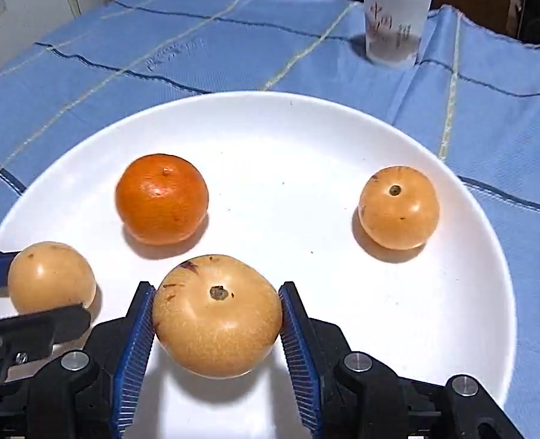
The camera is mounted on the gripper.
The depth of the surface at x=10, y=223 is 17 centimetres.
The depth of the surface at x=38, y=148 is 26 centimetres.
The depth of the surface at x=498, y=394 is 11 centimetres.
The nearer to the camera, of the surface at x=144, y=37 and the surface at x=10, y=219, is the surface at x=10, y=219.
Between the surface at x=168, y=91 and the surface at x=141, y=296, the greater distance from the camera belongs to the surface at x=168, y=91.
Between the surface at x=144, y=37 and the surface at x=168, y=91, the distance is 16 centimetres.
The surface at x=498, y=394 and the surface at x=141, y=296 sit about 14 centimetres from each other.
